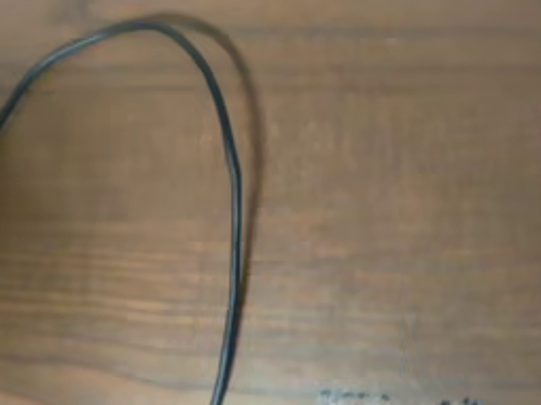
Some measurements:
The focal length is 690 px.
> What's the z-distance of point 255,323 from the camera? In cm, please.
33.1 cm
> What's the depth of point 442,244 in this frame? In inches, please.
12.1 in
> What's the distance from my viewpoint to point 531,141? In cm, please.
30.0 cm
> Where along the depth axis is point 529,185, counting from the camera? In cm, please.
29.8 cm
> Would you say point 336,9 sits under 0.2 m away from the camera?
no
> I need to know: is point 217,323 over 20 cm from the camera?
yes
